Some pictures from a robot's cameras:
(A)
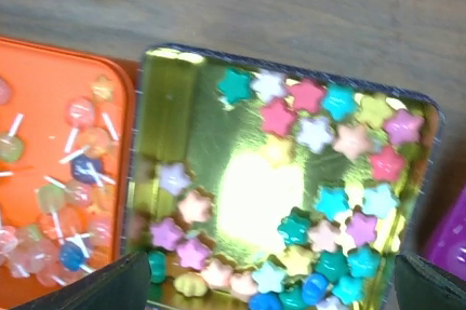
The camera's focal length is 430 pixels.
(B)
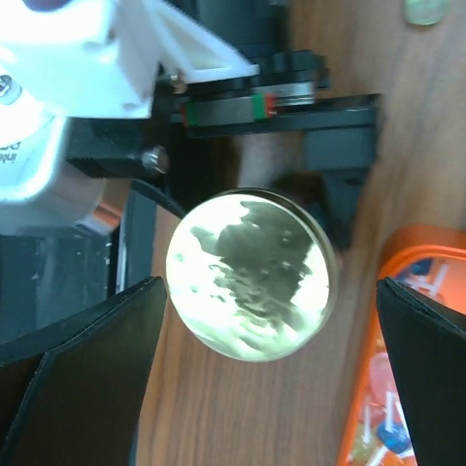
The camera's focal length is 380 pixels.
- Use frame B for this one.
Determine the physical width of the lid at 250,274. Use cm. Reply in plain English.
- Somewhere near 8.3 cm.
